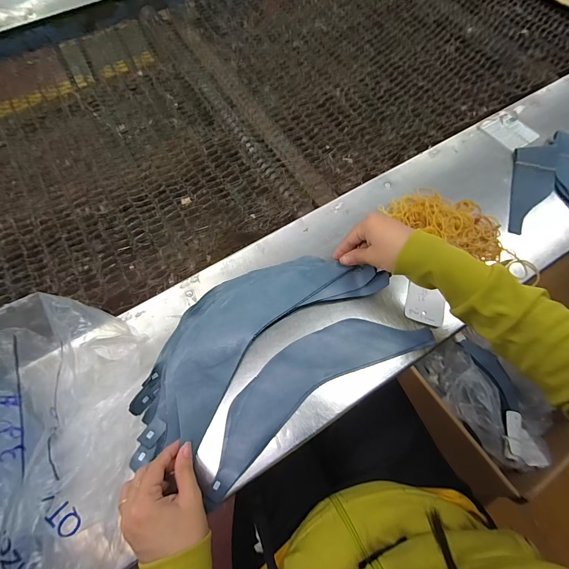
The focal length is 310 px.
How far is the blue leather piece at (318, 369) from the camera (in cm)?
38.8
